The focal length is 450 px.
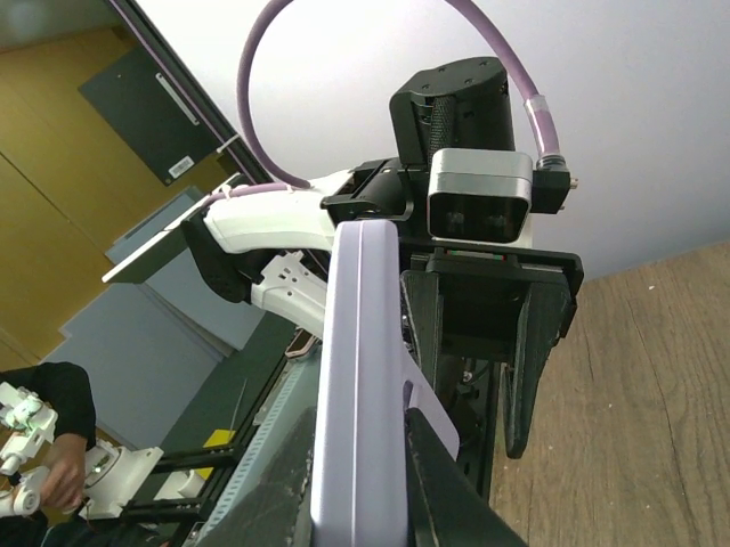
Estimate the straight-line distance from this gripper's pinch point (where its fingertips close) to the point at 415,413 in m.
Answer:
0.013

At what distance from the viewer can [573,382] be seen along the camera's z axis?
0.538m

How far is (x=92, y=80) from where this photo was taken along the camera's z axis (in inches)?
32.36

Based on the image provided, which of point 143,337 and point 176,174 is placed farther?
point 143,337

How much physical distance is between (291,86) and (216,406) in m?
2.886

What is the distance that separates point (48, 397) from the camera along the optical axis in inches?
36.48

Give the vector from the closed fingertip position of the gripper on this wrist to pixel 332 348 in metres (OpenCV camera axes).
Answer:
(-0.006, -0.023, -0.027)

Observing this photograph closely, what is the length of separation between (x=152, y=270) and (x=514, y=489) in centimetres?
84.0

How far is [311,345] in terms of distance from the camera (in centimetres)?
99.0

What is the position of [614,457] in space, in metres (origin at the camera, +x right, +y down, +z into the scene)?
(0.251, 0.184, 0.439)

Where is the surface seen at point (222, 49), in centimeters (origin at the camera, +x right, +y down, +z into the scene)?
(-21.8, -34.9, 68.8)

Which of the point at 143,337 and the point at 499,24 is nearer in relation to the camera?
the point at 499,24

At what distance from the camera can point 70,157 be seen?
3322 millimetres

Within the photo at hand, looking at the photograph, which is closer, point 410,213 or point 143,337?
point 410,213

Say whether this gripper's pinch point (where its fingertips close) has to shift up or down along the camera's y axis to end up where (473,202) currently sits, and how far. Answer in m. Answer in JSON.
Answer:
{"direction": "up", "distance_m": 0.066}

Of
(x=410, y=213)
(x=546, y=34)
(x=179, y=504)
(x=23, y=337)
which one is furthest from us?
(x=23, y=337)

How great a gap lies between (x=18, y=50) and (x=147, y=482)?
371.2cm

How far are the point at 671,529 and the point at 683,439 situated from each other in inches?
3.42

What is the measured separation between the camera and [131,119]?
0.859m

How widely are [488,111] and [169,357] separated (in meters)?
3.652

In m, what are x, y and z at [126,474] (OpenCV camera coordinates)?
(-0.503, 0.428, 0.935)

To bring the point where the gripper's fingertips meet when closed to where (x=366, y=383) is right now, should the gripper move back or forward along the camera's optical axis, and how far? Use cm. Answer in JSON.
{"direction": "back", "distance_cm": 3.1}

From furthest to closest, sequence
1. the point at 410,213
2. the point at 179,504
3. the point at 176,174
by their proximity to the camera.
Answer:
the point at 176,174 → the point at 179,504 → the point at 410,213

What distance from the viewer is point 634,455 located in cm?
43.0

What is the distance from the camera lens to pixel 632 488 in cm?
40.8

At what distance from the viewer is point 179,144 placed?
2.951ft

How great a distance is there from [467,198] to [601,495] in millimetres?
378
